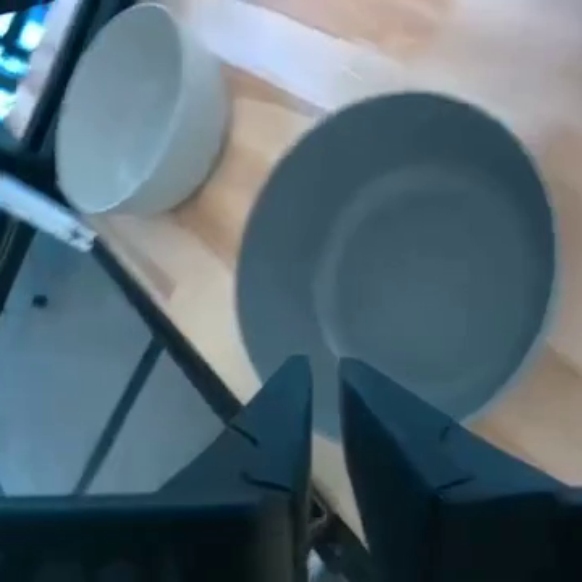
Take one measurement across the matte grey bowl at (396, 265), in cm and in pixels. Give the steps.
True size ≈ 15.4 cm
Edges: (238, 283), (553, 239)
Apparent size = √((553 − 238)² + (283 − 239)²) = 318 px
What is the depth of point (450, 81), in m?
0.28
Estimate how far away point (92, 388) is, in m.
0.48
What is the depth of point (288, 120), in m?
0.35
